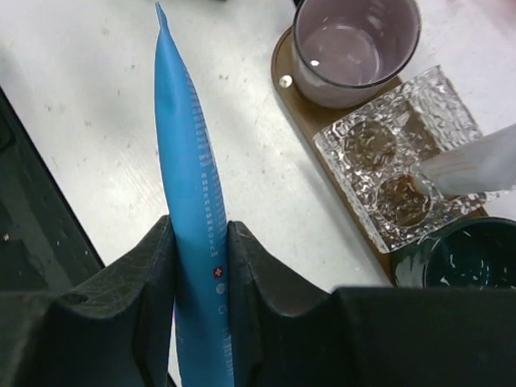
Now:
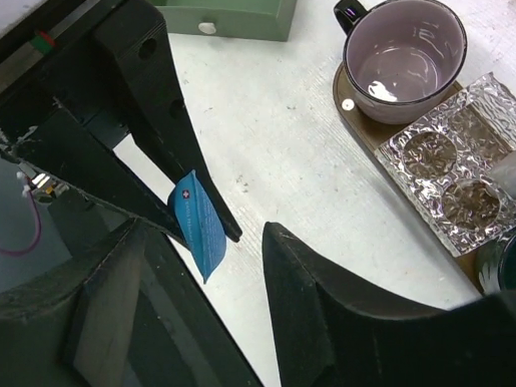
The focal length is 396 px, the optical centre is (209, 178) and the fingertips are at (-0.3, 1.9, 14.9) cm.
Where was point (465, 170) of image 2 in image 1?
[403, 165]
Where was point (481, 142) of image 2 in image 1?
[411, 137]
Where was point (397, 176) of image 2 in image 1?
[335, 165]
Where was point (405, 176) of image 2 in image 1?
[343, 166]
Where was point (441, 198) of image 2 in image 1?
[376, 191]
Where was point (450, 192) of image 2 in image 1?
[381, 185]
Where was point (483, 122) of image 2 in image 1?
[415, 116]
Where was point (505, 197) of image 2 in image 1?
[437, 195]
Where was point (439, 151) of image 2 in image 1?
[371, 142]
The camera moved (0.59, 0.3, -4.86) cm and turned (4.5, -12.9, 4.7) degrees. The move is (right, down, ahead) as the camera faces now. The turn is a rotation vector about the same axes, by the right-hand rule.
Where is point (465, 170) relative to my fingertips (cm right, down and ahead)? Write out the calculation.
In image 1: (403, 165)
Lens distortion: small
Corrected for the turn = (403, 165) rotated by (-4.5, 12.9, -4.7) degrees = (528, 174)
Parallax in x = 528 − 465 = 63 px
Pixels from centre = 528 − 209 = 319 px
Depth = (focal length × move right − pixels from centre × move ahead) / parallax = (396 × 0.59 − 319 × (-4.86)) / 63 = (233.64 − (-1550.34)) / 63 = 1783.98 / 63 = 28.3 cm
Right of the camera ≈ 18.6 cm
Down from the camera ≈ -0.5 cm
From the fingertips = (right, down, depth) − fingertips = (18.6, -0.5, 28.3) − (-0.3, 1.9, 14.9) = (18.9, -2.4, 13.4) cm
Would closing now pinch that exact spot? no
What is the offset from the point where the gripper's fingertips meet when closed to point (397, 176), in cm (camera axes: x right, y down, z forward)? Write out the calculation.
In image 1: (335, 165)
Lens distortion: small
Corrected for the turn = (335, 165) rotated by (-4.5, 12.9, -4.7) degrees = (442, 181)
Parallax in x = 442 − 397 = 45 px
Pixels from centre = 442 − 209 = 233 px
Depth = (focal length × move right − pixels from centre × move ahead) / parallax = (396 × 0.59 − 233 × (-4.86)) / 45 = (233.64 − (-1132.38)) / 45 = 1366.02 / 45 = 30.4 cm
Right of the camera ≈ 14.6 cm
Down from the camera ≈ -0.1 cm
From the fingertips = (right, down, depth) − fingertips = (14.6, -0.1, 30.4) − (-0.3, 1.9, 14.9) = (14.9, -2.0, 15.5) cm
Would closing now pinch that exact spot? no
